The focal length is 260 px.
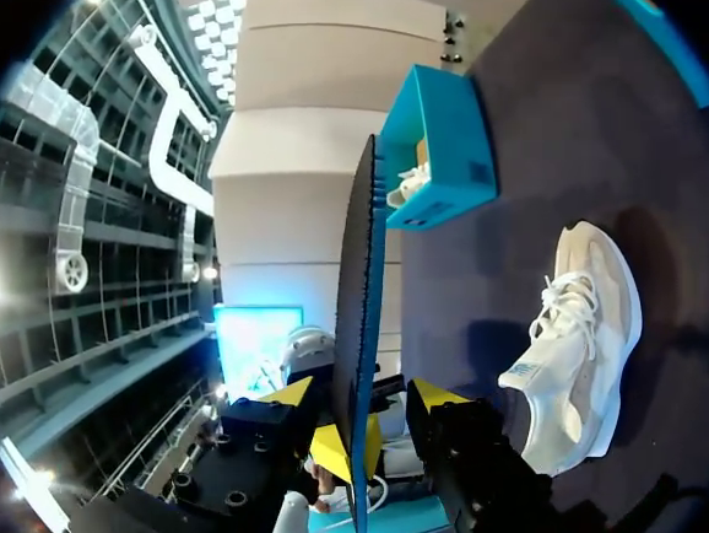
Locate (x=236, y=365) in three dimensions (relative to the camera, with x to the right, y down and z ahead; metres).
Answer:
(-0.873, 0.705, 1.647)

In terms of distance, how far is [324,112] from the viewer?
1877mm

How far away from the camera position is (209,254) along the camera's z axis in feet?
20.702

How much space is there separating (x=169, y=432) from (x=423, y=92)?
27.039 feet

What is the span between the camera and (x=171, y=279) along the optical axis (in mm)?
5553

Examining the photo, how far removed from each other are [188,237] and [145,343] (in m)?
2.908

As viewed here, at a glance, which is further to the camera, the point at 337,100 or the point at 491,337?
the point at 337,100

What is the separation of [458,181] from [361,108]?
1.997m

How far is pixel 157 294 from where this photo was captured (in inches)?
202.93

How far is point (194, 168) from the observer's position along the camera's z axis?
18.549 ft

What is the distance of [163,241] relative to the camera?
5089 millimetres

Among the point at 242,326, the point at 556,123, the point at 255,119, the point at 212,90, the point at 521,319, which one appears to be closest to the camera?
the point at 556,123

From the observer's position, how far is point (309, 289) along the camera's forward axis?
6.631ft

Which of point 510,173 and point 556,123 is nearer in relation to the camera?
point 556,123

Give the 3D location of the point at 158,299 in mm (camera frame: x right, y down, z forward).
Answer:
(-5044, 725, 5213)

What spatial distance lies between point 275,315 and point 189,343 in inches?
228.57

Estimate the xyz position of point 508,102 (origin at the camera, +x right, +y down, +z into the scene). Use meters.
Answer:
(0.272, -0.304, 0.336)

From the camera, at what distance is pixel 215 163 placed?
1561 millimetres

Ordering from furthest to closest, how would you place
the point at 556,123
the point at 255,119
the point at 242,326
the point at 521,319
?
the point at 255,119, the point at 242,326, the point at 521,319, the point at 556,123

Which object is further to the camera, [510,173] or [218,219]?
[218,219]

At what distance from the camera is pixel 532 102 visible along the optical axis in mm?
278

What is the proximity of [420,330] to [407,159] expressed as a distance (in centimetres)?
54.9

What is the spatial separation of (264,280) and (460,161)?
182.8 centimetres
